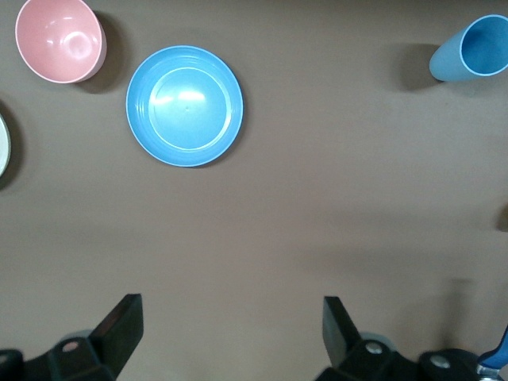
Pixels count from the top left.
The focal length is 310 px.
Q1. I want a half-size crop that includes the part of the pink bowl located at (60, 39). Which half do I discard, right or left?
(a) left
(b) right
A1. b

Q2. From the point of view of a person staring straight into this camera, is the pink bowl located at (60, 39) toward their left or right?
(a) left
(b) right
A2. b

